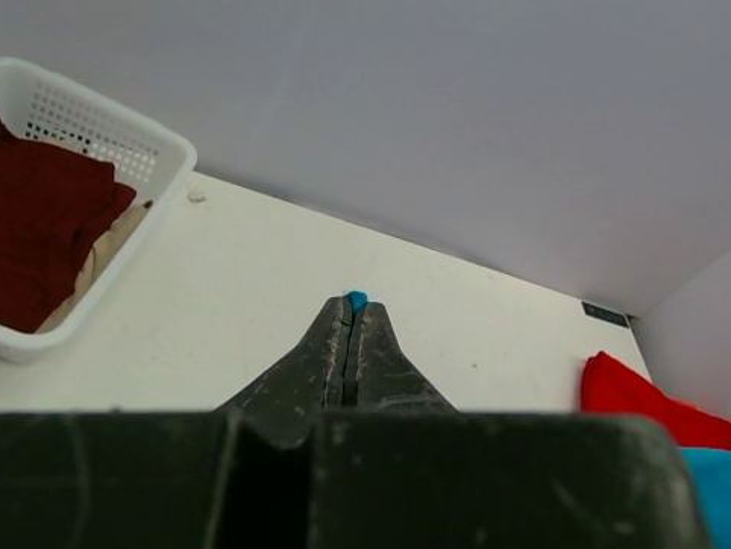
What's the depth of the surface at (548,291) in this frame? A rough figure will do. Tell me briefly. I'd say 1.08 metres.
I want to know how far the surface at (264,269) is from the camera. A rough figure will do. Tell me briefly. The camera is 0.82 metres from the surface at (264,269).
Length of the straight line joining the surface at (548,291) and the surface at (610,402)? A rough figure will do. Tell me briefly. Estimated: 0.24 metres.
